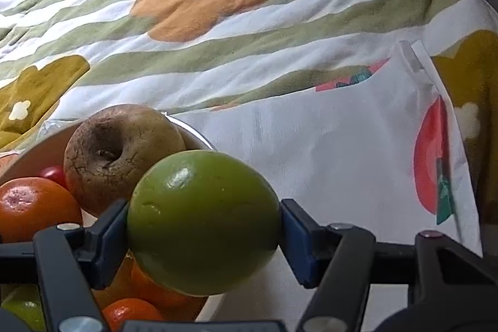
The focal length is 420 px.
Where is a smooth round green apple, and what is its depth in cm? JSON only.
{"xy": [203, 232], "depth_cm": 11.8}
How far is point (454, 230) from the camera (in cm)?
15.7
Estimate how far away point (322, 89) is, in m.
0.29
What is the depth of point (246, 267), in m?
0.12
